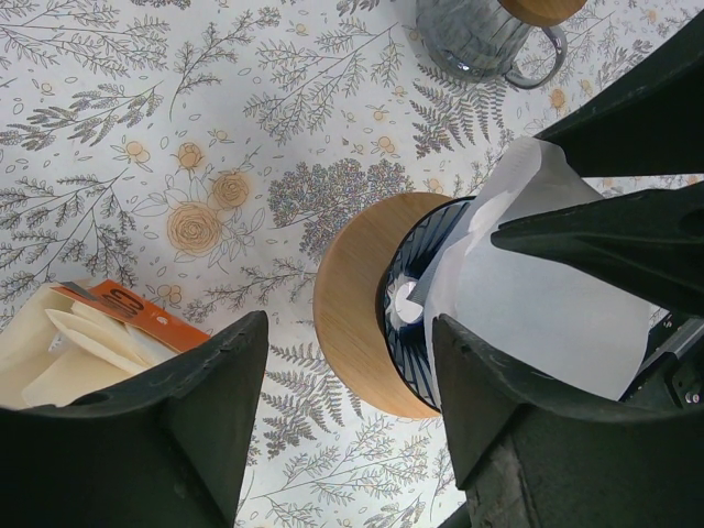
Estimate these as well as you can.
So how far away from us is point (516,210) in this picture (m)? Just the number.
0.171

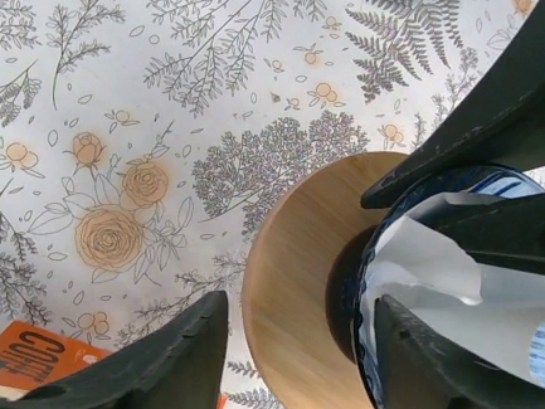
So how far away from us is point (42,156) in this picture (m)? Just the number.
0.303

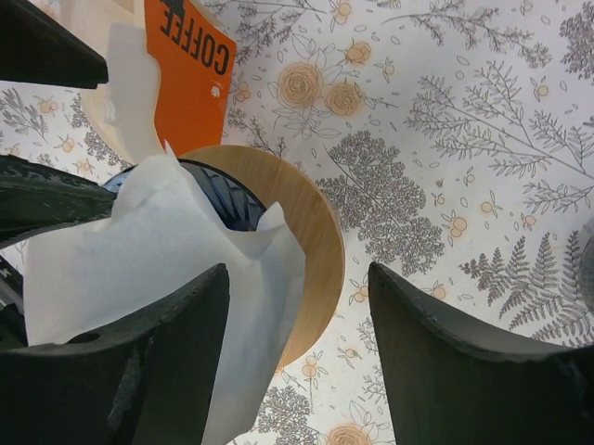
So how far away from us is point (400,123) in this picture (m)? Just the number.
0.300

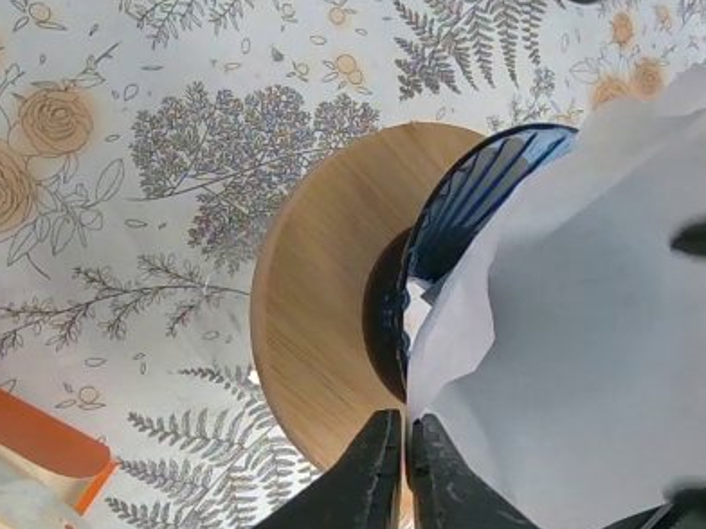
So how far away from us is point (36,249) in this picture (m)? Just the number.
0.301

